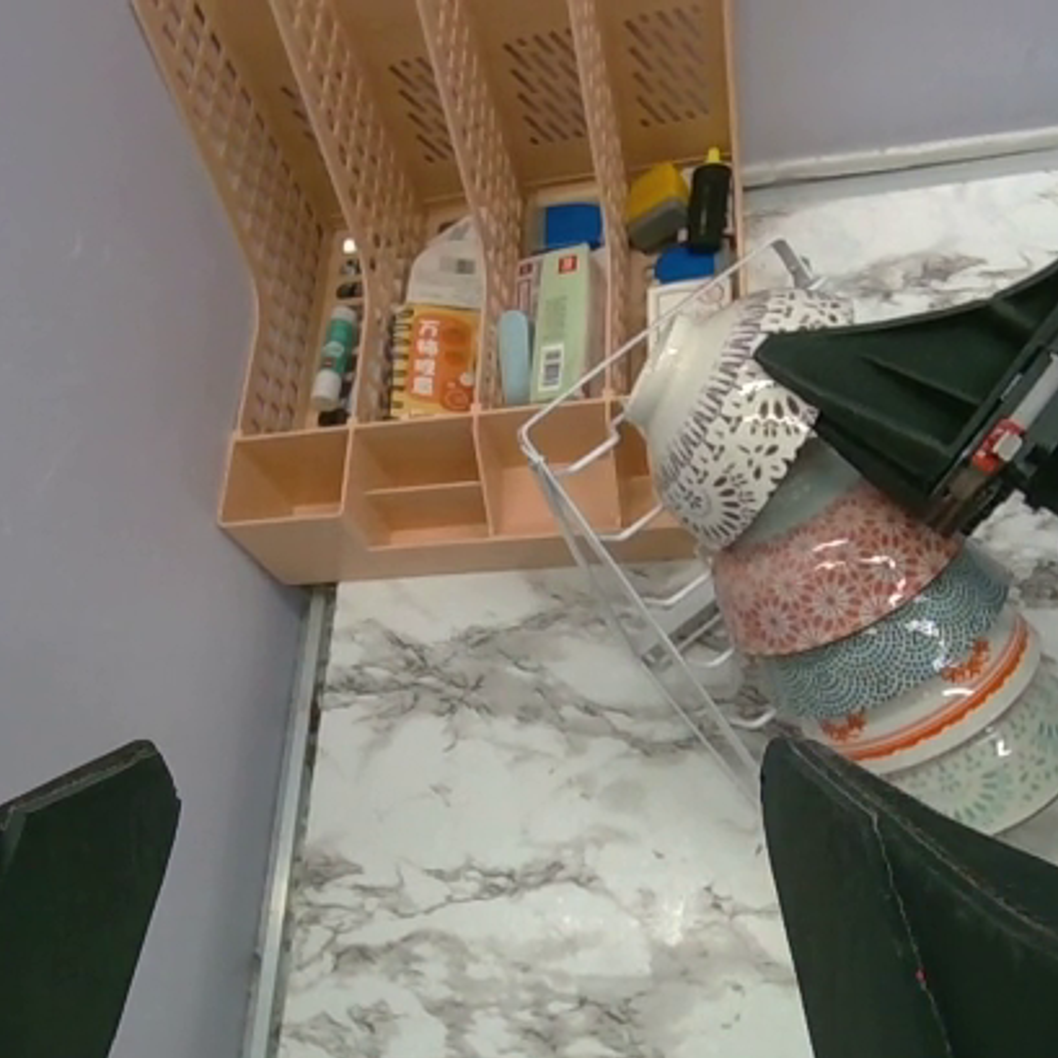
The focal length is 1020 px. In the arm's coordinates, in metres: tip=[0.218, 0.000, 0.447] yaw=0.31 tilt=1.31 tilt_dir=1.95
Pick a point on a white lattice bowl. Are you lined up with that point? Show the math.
White lattice bowl: at (723, 428)
Going straight down, the gripper lands at: (708, 995)
Error right in the picture: about 0.040 m
Error up in the picture: about 0.181 m
Picture right, in the arm's axes = (cos(yaw), sin(yaw)) = (cos(0.31), sin(0.31)) = (0.952, 0.305)
Picture up, in the arm's axes = (-sin(yaw), cos(yaw)) = (-0.305, 0.952)
Move = error right * picture right + error up * picture up = 0.040 * (0.952, 0.305) + 0.181 * (-0.305, 0.952) = (-0.017, 0.185) m
Target = tip + move = (0.218, 0.000) + (-0.017, 0.185) = (0.201, 0.185) m
Distance to move = sqrt((-0.017)^2 + 0.185^2) = 0.186 m
Lined up (within 0.02 m)? 0.186 >= 0.02, so no
